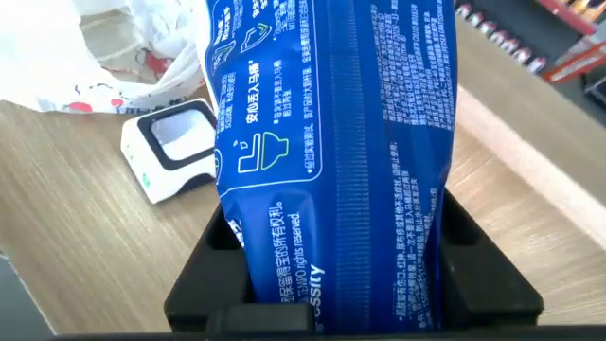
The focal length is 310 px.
the spot at pixel (519, 145) vs the spot at pixel (143, 269) nearer = spot at pixel (519, 145)
the spot at pixel (467, 60)–the spot at pixel (143, 269) distance (centimetres) = 40.5
camera-to-spot at pixel (577, 117) distance (centimetres) = 33.2
camera depth of the spot at pixel (30, 101) (centimetres) = 37.8
depth at the spot at pixel (63, 268) (centimetres) = 30.3
farther from lens, the spot at pixel (467, 60) or the spot at pixel (169, 18) = spot at pixel (169, 18)
point-to-point distance the spot at pixel (63, 268)–the spot at pixel (30, 101) (centimetres) = 21.9
